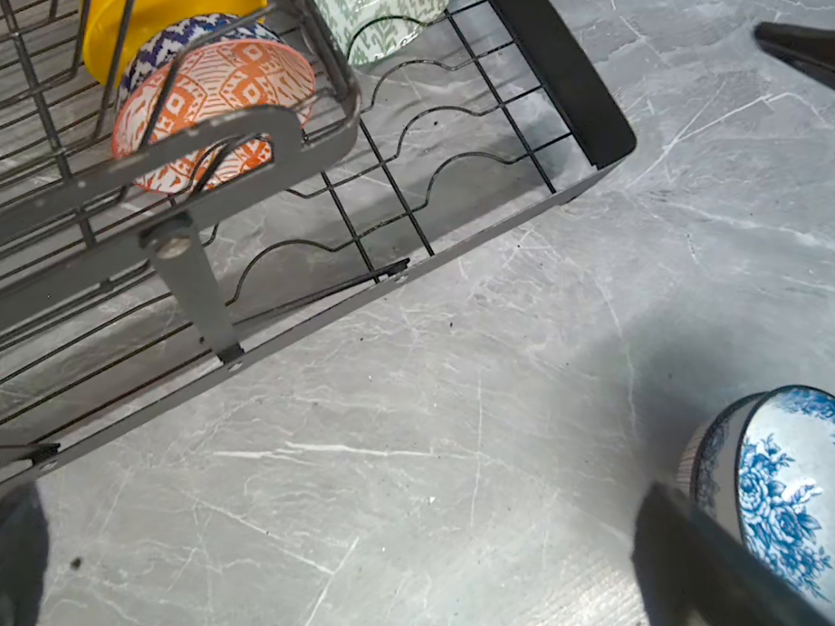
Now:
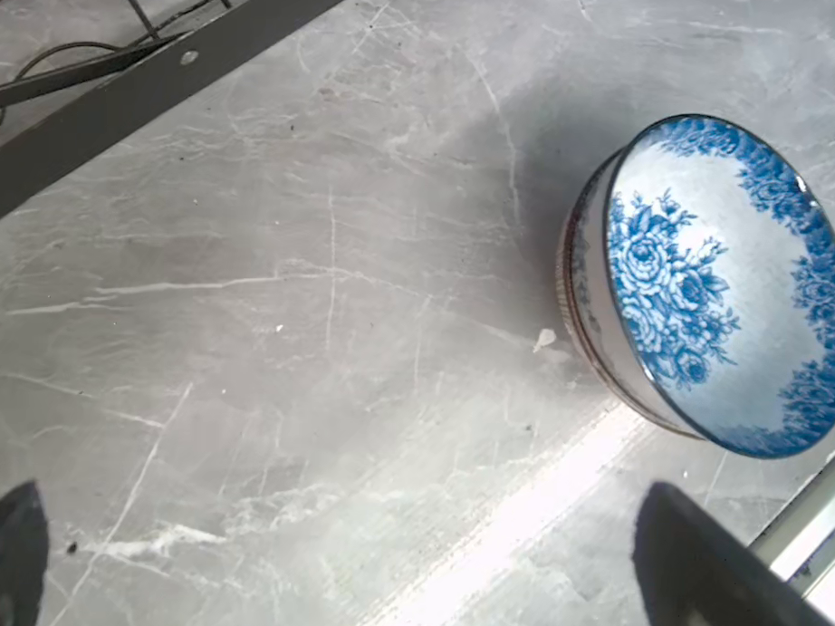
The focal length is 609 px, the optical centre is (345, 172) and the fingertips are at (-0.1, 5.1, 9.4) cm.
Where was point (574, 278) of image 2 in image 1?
[701, 510]
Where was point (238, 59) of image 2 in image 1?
[424, 272]
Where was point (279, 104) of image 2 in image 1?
[441, 303]
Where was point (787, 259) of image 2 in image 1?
out of view
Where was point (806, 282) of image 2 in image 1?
out of view
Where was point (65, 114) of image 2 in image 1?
[318, 321]
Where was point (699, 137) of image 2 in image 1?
[804, 402]
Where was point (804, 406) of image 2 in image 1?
out of view
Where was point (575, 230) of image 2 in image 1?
[702, 468]
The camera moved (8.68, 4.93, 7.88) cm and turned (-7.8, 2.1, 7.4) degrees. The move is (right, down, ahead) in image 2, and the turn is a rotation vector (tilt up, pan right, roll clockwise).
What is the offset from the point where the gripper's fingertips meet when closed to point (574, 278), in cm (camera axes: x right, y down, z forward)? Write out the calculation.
In image 1: (701, 510)
Lens distortion: small
With the camera's turn undone = (701, 510) rotated by (7.8, -2.1, -7.4) degrees = (685, 361)
Parallax in x = 685 - 574 = 111 px
Pixels from centre = 685 - 345 = 340 px
Depth = (focal length * move right - pixels from centre * move ahead) / parallax = (609 * 8.68 - 340 * 7.88) / 111 = (5286.12 - 2679.2) / 111 = 2606.92 / 111 = 23.5 cm
Right of the camera ≈ 8.9 cm
Down from the camera ≈ 3.8 cm
Offset = (right, down, depth) - fingertips = (8.9, 3.8, 23.5) - (-0.1, 5.1, 9.4) = (9.0, -1.3, 14.1) cm
Would the fingertips close on that exact spot? no
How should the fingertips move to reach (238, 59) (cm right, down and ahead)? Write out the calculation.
In image 1: (424, 272)
Lens distortion: small
With the camera's turn undone = (424, 272) rotated by (7.8, -2.1, -7.4) degrees = (407, 179)
Parallax in x = 407 - 238 = 169 px
Pixels from centre = 407 - 345 = 62 px
Depth = (focal length * move right - pixels from centre * move ahead) / parallax = (609 * 8.68 - 62 * 7.88) / 169 = (5286.12 - 488.56) / 169 = 4797.56 / 169 = 28.4 cm
Right of the camera ≈ -5.0 cm
Down from the camera ≈ -4.9 cm
Offset = (right, down, depth) - fingertips = (-5.0, -4.9, 28.4) - (-0.1, 5.1, 9.4) = (-4.9, -10.0, 19.0) cm
Would the fingertips close on that exact spot? no
